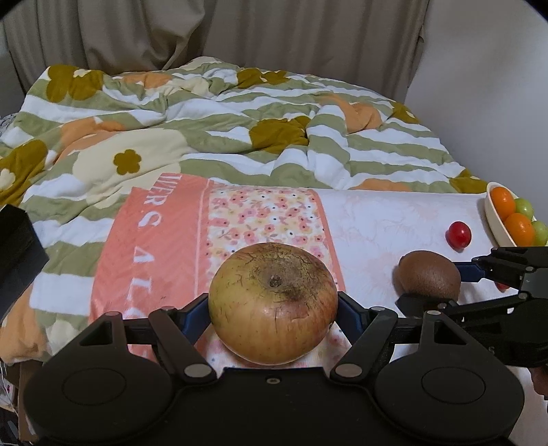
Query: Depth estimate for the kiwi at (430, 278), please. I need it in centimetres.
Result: 17.4 cm.
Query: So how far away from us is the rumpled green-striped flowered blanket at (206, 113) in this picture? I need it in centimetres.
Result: 64.1 cm.
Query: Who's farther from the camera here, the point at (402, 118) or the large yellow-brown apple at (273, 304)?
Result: The point at (402, 118).
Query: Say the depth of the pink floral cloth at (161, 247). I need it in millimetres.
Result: 188 mm.
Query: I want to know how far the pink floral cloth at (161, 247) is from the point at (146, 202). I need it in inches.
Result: 2.2 in.
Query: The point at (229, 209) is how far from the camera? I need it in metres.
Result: 0.229 m.
